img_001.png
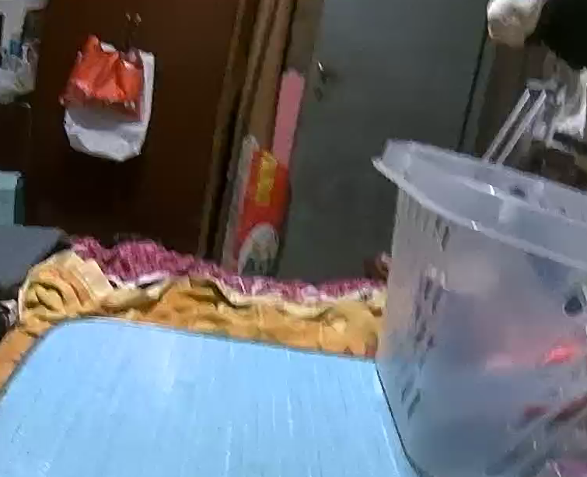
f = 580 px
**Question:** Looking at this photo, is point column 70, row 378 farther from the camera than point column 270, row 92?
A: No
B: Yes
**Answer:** A

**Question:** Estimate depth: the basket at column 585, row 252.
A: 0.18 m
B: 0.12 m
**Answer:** A

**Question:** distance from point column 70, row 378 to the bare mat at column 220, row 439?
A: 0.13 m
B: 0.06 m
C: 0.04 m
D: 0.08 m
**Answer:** D

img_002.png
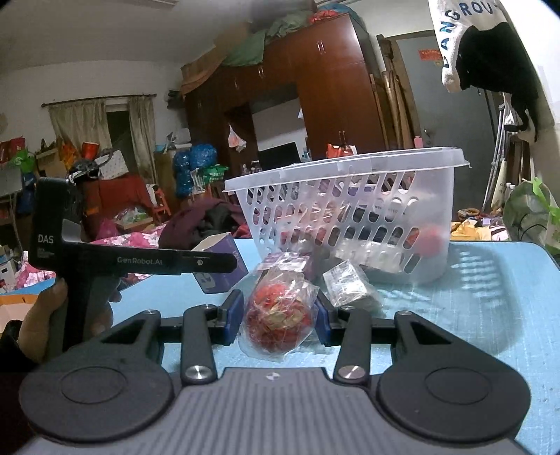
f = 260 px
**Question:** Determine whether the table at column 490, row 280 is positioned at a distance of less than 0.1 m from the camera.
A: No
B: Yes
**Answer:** A

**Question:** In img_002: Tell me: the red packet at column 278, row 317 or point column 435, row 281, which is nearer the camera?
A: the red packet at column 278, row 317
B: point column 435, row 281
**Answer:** A

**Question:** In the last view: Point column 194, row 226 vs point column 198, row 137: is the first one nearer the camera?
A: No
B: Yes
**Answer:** B

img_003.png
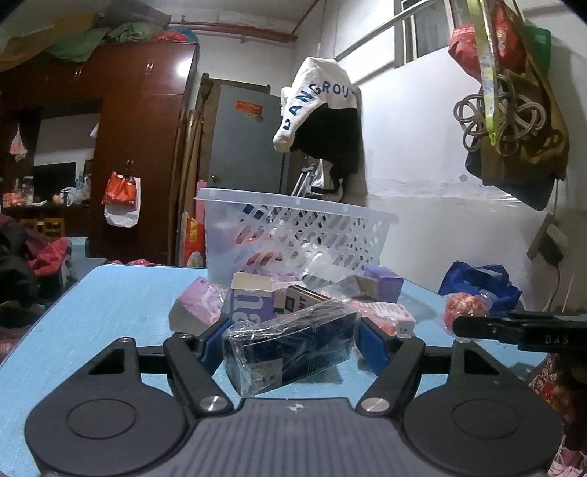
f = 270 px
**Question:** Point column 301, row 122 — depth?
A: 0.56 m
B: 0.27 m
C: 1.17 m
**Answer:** C

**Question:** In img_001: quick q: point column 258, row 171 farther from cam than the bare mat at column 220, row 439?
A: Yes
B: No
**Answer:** A

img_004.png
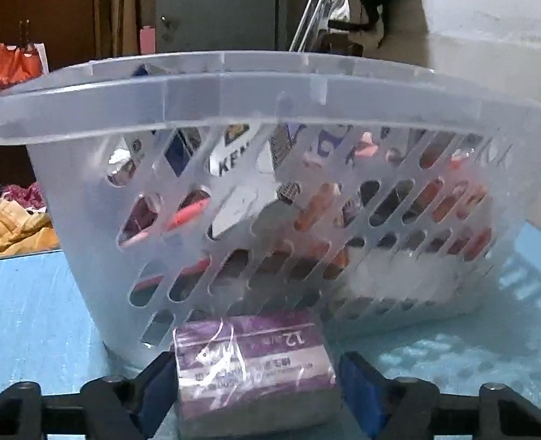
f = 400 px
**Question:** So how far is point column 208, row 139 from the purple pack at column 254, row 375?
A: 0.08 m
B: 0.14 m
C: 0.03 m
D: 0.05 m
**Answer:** A

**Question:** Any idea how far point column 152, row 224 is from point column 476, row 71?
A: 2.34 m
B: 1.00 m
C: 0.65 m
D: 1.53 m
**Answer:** B

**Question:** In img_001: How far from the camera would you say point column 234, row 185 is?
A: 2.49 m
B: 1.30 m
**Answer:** A

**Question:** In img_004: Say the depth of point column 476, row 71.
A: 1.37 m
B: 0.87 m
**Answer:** B

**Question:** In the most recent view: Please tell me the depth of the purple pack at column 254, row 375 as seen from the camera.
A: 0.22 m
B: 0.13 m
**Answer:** B

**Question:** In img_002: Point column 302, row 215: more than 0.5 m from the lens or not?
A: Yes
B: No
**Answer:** B

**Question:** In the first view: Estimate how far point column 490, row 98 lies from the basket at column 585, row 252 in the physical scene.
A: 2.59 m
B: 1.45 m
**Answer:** A

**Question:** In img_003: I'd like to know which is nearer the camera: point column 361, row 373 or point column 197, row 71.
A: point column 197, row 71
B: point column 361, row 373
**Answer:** B

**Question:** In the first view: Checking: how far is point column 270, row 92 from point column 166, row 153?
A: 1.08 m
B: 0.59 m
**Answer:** B

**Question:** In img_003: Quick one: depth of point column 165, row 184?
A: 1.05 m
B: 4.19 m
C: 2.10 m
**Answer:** C

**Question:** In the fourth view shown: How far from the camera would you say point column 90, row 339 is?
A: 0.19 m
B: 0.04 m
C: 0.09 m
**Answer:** A

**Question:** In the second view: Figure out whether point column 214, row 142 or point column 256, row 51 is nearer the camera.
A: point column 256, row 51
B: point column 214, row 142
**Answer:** A

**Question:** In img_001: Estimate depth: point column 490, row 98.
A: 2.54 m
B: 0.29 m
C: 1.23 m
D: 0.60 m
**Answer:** A

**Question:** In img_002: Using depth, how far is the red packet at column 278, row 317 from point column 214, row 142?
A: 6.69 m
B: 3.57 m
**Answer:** B

